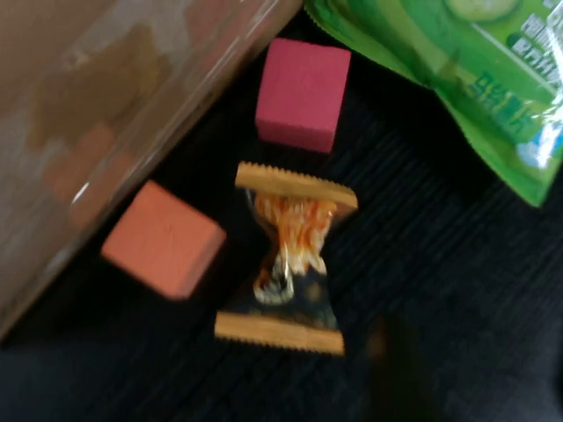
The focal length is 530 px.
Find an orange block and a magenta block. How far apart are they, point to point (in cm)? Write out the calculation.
Orange block: at (163, 238), depth ~ 22.0 cm
Magenta block: at (303, 93), depth ~ 23.3 cm
Gap across the image ~ 8.6 cm
Depth gap = 23.3 - 22.0 = 1.3 cm
Total distance = sqrt(gap across the image**2 + depth gap**2) = sqrt(8.6**2 + 1.3**2) = 8.7 cm
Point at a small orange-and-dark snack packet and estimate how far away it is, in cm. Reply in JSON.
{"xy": [288, 258], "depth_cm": 21.7}
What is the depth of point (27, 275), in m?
0.219
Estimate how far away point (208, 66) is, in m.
0.220
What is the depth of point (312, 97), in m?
0.232
